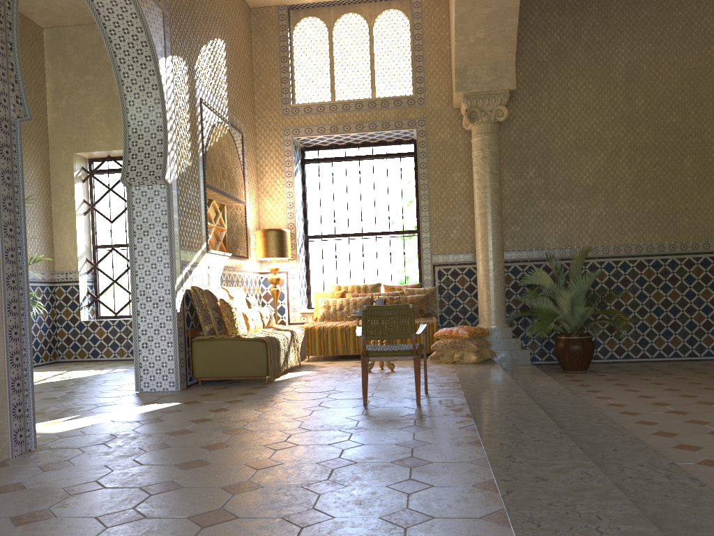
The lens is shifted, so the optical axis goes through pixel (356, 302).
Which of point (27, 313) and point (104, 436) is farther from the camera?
point (104, 436)

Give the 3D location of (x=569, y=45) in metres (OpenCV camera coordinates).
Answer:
(4.59, -5.56, 13.35)

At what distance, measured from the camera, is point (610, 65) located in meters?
13.3

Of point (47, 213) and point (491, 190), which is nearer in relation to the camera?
point (491, 190)

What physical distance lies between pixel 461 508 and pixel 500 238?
31.5 ft

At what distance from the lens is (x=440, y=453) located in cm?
510

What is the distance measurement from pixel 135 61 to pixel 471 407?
22.2 ft

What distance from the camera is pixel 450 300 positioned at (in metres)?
13.7

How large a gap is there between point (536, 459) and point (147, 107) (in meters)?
7.51

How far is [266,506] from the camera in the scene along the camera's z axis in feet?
13.1

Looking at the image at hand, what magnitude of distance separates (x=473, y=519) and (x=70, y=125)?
14437 millimetres

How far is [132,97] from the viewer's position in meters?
9.17

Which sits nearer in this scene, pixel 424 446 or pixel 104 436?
pixel 424 446

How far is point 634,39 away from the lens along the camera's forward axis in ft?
43.3

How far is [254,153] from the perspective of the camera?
14.0m

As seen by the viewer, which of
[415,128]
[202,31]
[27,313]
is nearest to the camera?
[27,313]

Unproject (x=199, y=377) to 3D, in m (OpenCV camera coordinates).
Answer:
(-2.45, 1.18, 9.63)

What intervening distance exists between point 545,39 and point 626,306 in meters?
6.03

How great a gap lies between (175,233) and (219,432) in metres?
4.13

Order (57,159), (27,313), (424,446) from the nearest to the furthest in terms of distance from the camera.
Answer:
(424,446) < (27,313) < (57,159)

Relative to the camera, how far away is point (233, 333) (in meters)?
9.64

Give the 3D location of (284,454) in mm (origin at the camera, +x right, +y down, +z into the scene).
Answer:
(-619, 1304, 5295)

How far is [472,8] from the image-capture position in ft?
38.4
